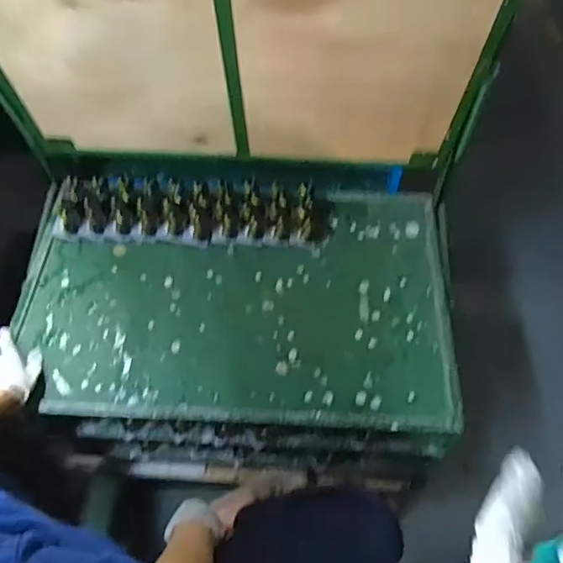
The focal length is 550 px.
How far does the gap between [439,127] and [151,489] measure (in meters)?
1.060

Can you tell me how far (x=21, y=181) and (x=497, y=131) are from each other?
5.240 feet

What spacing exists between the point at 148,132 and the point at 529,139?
4.658 ft

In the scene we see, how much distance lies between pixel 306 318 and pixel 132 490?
25.54 inches

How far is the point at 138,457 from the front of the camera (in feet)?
3.757

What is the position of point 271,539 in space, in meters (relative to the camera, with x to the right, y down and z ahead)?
(-0.015, 0.411, 0.876)

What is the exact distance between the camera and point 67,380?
3.295ft

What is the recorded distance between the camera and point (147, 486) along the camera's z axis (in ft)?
4.432

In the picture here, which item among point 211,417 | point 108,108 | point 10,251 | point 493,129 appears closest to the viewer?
point 211,417

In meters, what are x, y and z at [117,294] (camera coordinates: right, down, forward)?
(-0.333, 0.026, 1.115)

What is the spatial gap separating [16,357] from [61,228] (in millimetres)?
317

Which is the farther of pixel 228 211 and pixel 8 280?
pixel 8 280

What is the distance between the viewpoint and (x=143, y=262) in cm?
115.2

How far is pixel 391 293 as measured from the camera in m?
1.119

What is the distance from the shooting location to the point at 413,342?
3.455 ft

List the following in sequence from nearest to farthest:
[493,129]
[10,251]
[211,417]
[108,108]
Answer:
[211,417]
[108,108]
[10,251]
[493,129]

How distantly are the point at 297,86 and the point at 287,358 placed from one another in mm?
521

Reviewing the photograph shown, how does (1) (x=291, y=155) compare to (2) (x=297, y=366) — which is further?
(1) (x=291, y=155)

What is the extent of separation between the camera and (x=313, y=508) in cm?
84.8

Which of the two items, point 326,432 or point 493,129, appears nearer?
point 326,432

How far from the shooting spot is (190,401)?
38.47 inches

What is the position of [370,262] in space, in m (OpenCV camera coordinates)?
(0.189, -0.040, 1.161)

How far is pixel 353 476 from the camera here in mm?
1195
